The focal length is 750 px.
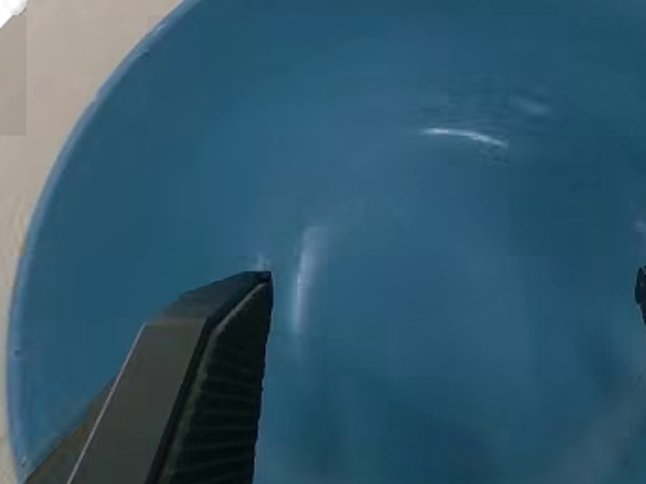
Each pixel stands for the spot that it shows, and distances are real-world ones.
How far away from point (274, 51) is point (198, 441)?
11.2cm

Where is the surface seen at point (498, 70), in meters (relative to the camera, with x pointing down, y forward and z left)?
(-0.035, 0.151, -0.036)

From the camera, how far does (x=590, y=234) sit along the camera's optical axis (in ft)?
0.486

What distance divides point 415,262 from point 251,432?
79 millimetres

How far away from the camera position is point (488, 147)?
0.527 ft

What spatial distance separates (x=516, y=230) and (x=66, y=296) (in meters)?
0.093

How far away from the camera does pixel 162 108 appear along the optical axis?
165mm

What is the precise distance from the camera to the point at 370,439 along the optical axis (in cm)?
15.5

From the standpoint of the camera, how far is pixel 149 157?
6.55 inches

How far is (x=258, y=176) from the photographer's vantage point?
0.576 feet

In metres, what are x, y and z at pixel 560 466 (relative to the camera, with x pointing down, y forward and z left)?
(0.041, 0.134, -0.044)

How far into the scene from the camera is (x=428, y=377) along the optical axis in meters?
0.152

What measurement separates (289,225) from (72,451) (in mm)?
116

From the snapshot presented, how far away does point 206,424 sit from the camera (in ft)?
0.232

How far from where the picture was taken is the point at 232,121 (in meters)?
0.170

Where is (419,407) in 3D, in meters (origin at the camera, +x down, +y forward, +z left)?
(0.034, 0.152, -0.020)
